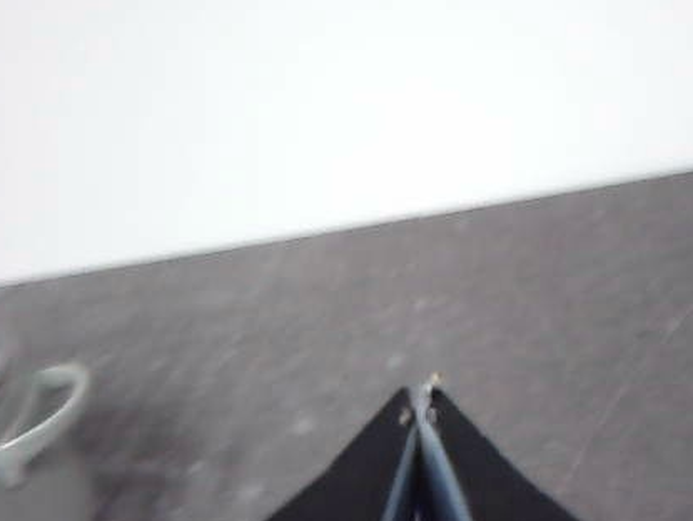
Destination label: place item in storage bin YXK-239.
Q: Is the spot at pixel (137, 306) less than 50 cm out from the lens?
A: no
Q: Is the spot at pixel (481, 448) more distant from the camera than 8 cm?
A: yes
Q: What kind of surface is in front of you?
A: It is a dark grey-brown surface with lighter specks and scuffs.
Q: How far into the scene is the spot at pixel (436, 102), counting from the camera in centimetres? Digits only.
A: 75.2
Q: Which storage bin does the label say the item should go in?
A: Bin YXK-239
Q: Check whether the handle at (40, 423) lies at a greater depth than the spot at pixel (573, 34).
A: no
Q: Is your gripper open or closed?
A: Closed, with the tips together
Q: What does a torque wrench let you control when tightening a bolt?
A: How much torque is applied
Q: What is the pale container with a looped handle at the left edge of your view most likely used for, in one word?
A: Drinking
